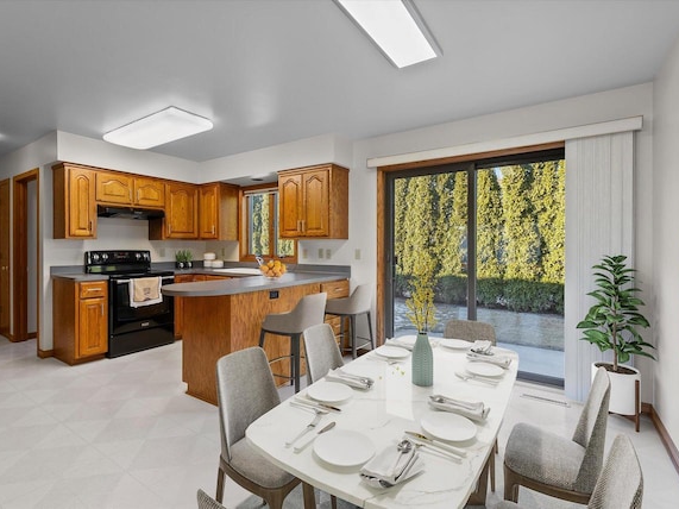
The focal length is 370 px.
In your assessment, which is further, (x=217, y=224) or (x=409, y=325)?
(x=217, y=224)

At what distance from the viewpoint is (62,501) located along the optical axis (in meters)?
1.80

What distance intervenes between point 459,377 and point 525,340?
242 centimetres

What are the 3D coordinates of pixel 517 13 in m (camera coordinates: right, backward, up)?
(0.95, -2.00, 1.29)

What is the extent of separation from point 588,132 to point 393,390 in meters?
2.76

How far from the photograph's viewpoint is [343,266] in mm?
4362

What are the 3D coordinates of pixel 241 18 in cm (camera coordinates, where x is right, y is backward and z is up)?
(-53, -199, 128)

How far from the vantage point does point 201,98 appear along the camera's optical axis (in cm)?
301

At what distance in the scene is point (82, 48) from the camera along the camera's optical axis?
7.40 feet

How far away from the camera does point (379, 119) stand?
360cm

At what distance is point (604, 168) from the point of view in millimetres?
2983

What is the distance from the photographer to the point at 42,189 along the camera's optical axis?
4043 millimetres

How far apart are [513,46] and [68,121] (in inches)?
154

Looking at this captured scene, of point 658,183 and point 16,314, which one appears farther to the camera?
point 16,314

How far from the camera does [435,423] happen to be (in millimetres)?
1221

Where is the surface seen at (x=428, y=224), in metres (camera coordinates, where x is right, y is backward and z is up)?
(0.96, -4.01, 0.33)

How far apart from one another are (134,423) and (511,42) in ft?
11.6

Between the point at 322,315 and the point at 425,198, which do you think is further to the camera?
the point at 425,198

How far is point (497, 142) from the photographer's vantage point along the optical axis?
3384 millimetres

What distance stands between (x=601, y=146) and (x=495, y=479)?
8.57 feet

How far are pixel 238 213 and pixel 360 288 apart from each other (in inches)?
106

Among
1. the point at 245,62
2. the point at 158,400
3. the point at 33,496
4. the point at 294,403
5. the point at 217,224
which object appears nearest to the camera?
the point at 294,403

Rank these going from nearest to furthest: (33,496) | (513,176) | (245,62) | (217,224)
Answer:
(33,496)
(245,62)
(513,176)
(217,224)
